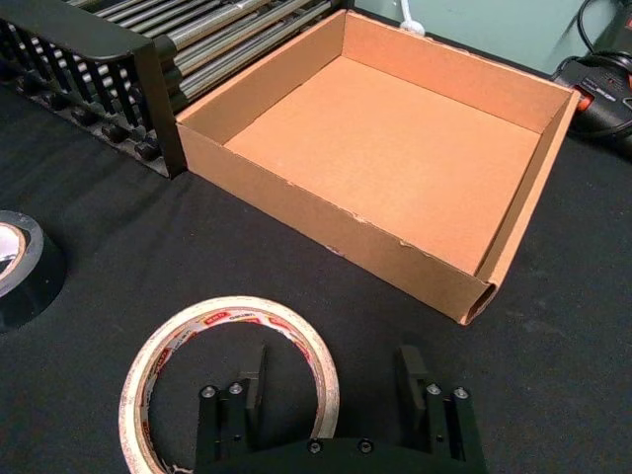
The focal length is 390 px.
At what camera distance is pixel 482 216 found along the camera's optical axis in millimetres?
246

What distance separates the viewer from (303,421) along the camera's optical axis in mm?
169

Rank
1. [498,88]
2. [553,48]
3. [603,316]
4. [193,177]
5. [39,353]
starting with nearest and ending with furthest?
[39,353] → [603,316] → [193,177] → [498,88] → [553,48]

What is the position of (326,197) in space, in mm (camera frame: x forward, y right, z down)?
(248, 5, -29)

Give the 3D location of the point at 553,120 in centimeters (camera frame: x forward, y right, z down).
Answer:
(27.7, 16.9, -8.8)

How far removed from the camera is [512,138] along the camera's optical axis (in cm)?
29.7

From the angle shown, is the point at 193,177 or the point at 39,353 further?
the point at 193,177

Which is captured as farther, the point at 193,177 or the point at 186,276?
the point at 193,177

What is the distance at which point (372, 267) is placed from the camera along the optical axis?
21.2 centimetres

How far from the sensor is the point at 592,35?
33.4 cm

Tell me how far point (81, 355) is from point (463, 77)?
320mm

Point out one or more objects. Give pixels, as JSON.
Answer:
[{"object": "white tape", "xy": [230, 379]}]

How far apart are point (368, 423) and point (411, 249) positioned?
0.08 metres

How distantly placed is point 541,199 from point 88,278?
0.28 meters

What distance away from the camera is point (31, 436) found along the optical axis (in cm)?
15.9

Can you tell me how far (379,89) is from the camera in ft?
1.07

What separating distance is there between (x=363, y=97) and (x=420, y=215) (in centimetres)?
13.0

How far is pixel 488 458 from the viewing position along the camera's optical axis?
163 mm
